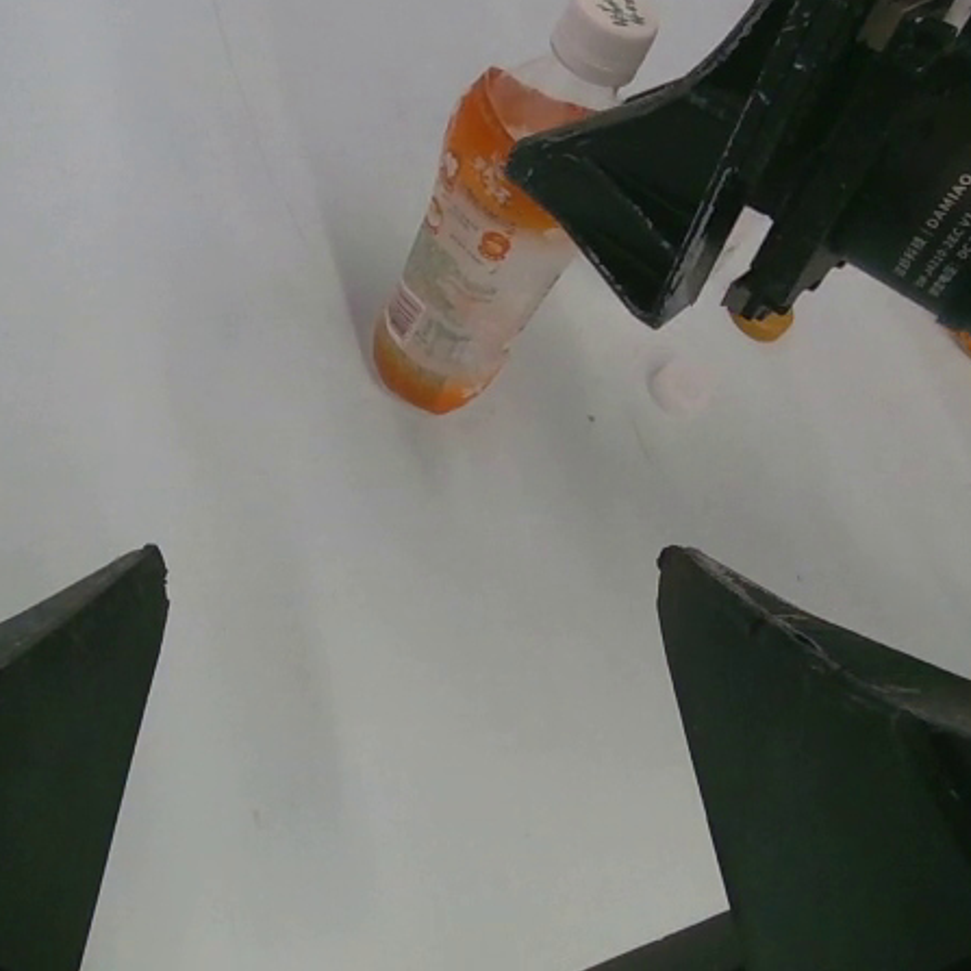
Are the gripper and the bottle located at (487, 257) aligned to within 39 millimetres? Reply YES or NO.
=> NO
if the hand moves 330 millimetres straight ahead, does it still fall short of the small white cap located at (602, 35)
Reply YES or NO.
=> NO
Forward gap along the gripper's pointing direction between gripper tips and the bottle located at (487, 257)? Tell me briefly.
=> 190 millimetres in the pointing direction.
